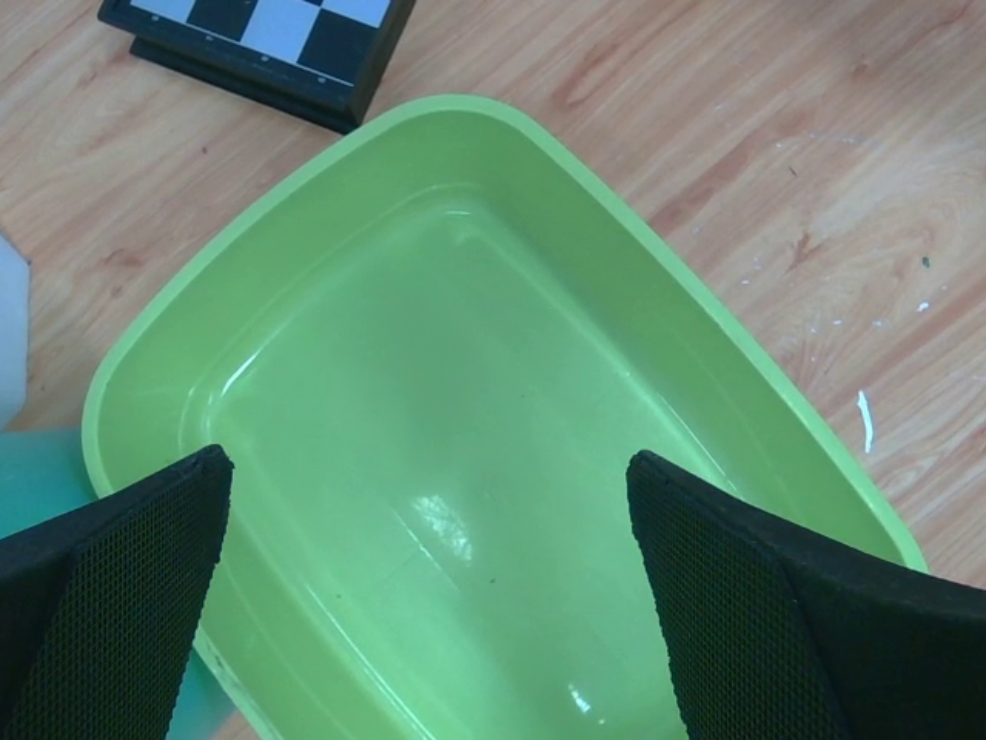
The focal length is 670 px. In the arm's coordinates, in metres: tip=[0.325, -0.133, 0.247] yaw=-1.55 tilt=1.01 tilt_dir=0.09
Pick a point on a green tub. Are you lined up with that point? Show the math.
Green tub: pixel (438, 332)
Where the gripper would land if it went straight down: (472, 463)
Offset right in the image ≈ -0.020 m
Offset up in the image ≈ 0.075 m
Image right, in the arm's axes = (cos(yaw), sin(yaw)) = (cos(-1.55), sin(-1.55)) = (0.021, -1.000)
Image up, in the arm's axes = (-sin(yaw), cos(yaw)) = (1.000, 0.021)
Move = offset right × image right + offset up × image up = -0.020 × (0.021, -1.000) + 0.075 × (1.000, 0.021) = (0.075, 0.022) m
Target = tip + move = (0.325, -0.133) + (0.075, 0.022) = (0.400, -0.111) m
Length of the move = √(0.075² + 0.022²) = 0.078 m
Lined up (within 0.02 m)? 0.078 ≥ 0.02, so no
